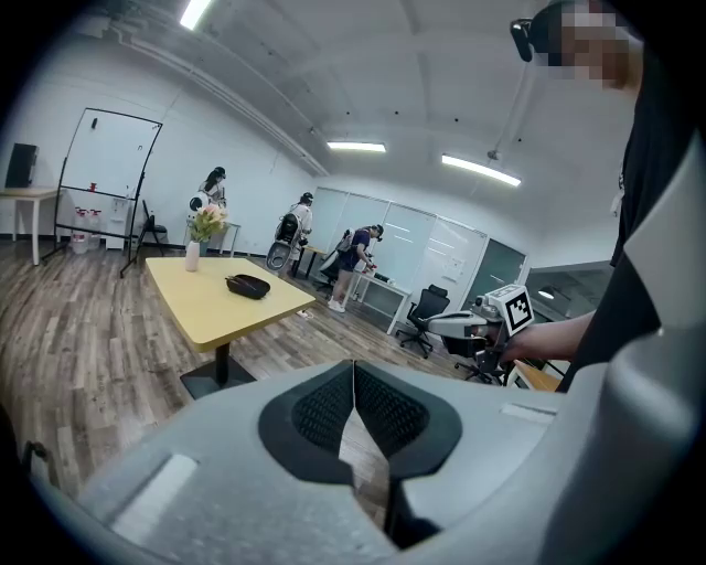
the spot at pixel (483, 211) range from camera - 282.8 cm
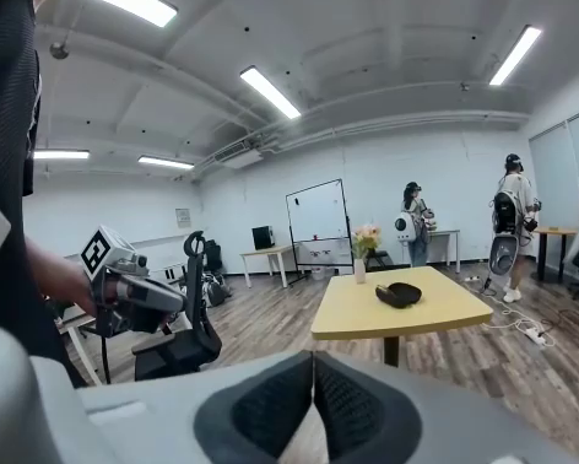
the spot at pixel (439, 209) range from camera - 287.0 cm
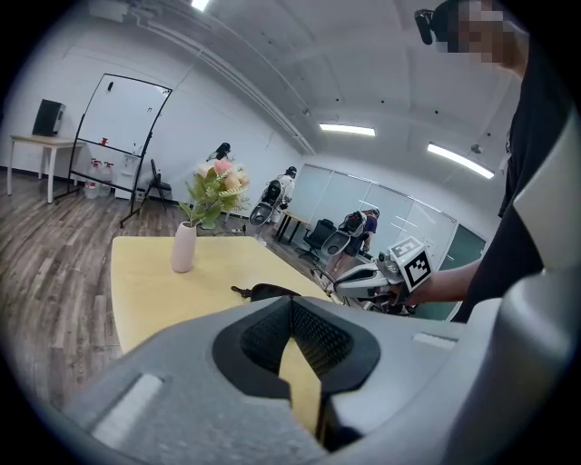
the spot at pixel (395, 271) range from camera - 21.2 cm
